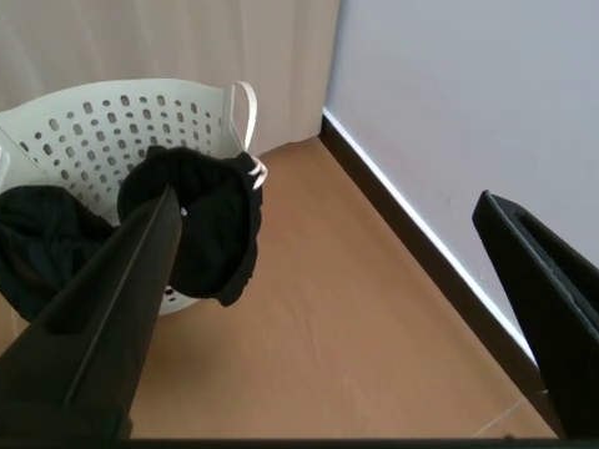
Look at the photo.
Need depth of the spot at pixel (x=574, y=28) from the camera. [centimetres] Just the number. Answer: 48.3
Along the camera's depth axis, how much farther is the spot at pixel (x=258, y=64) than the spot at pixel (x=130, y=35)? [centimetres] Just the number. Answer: 15.4
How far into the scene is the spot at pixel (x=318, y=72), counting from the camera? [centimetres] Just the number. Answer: 96.4
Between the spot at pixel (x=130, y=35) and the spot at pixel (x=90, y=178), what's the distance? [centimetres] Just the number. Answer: 31.8
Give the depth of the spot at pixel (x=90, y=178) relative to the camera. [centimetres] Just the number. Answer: 86.0
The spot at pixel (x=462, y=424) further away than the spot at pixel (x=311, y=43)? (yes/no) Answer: No.
